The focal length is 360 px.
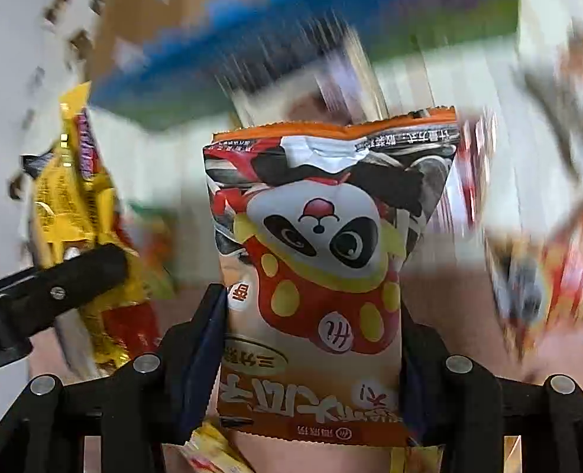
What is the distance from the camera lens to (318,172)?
0.311 ft

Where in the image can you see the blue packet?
(304,18)

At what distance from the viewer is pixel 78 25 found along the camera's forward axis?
1.012 metres

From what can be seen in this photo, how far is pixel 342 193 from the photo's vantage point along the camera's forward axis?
0.306ft

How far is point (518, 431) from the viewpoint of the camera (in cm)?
6.4

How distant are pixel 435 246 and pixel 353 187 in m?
0.138

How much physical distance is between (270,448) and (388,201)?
263 mm

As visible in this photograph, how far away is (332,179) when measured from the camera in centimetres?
9.4

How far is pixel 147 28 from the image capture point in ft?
1.102

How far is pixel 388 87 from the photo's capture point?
0.224 m

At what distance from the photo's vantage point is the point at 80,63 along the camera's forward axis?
39.31 inches

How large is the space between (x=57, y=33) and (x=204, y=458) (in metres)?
1.443

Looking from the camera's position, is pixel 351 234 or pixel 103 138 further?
pixel 103 138

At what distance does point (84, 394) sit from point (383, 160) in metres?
0.096

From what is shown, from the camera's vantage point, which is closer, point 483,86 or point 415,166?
point 415,166

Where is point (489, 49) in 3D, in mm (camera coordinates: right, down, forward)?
(128, -118, 187)

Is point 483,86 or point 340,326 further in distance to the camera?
point 483,86

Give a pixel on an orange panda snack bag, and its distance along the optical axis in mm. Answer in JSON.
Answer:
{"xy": [321, 271], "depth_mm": 94}

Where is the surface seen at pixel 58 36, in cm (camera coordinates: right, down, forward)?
(-89.0, -72.2, 101.1)
